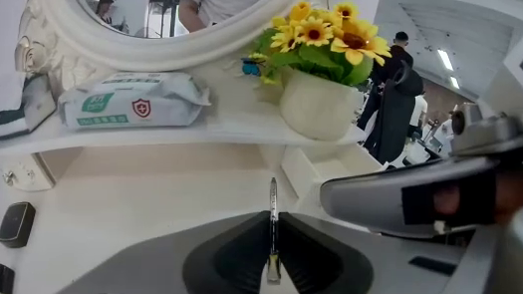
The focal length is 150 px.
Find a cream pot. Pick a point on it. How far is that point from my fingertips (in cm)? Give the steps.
Where the fingertips would meet: at (281, 208), depth ≈ 11.0 cm
Cream pot: at (317, 101), depth ≈ 17.8 cm
Ahead = object depth - fingertip depth = 17.8 - 11.0 = 6.8 cm
Right of the fingertips ≈ 4.9 cm
Down from the fingertips ≈ -10.0 cm
Straight-line distance = sqrt(ahead^2 + right^2 + down^2) = sqrt(6.8^2 + 4.9^2 + (-10.0)^2) = 13.0 cm
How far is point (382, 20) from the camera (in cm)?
243.5
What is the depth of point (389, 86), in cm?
67.8
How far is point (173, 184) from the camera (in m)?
0.193
